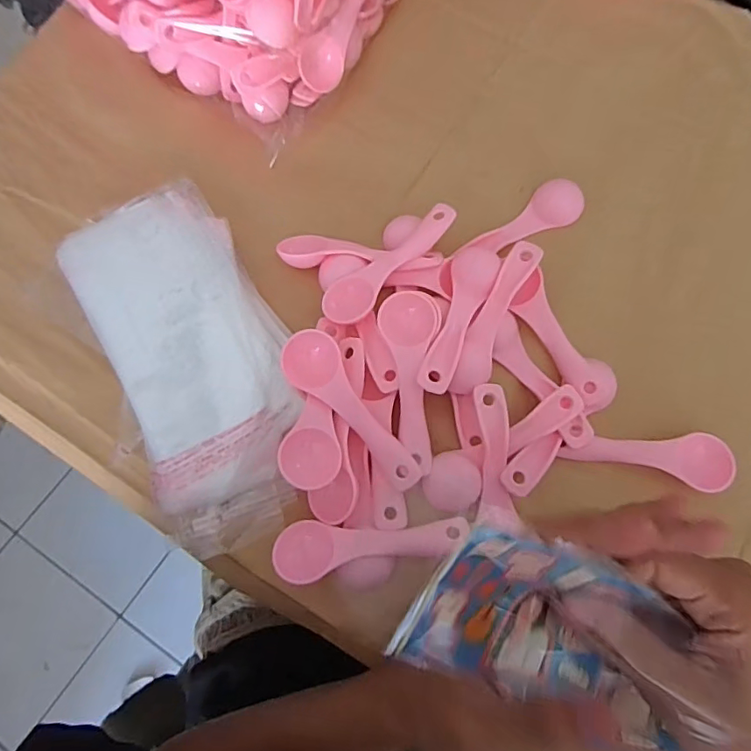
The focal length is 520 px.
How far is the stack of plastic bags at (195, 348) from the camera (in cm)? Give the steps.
Edge pixels: (133, 201), (266, 523)
Real size parallel to the image plane: about 22.5 cm
Apparent size = sqrt((266 - 133)^2 + (523 - 201)^2) = 348 px
Depth = focal length * real size / apparent size = 520 * 22.5 / 348 = 33.6 cm
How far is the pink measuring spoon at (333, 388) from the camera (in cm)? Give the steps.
Edge pixels: (293, 334), (399, 490)
Real size parallel to the image plane: about 11.5 cm
Apparent size = sqrt((399 - 293)^2 + (490 - 334)^2) = 189 px
Depth = focal length * real size / apparent size = 520 * 11.5 / 189 = 31.6 cm
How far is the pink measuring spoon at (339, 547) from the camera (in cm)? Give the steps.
Edge pixels: (271, 553), (455, 548)
Real size parallel to the image plane: about 10.8 cm
Apparent size = sqrt((455 - 271)^2 + (553 - 548)^2) = 184 px
Depth = focal length * real size / apparent size = 520 * 10.8 / 184 = 30.5 cm
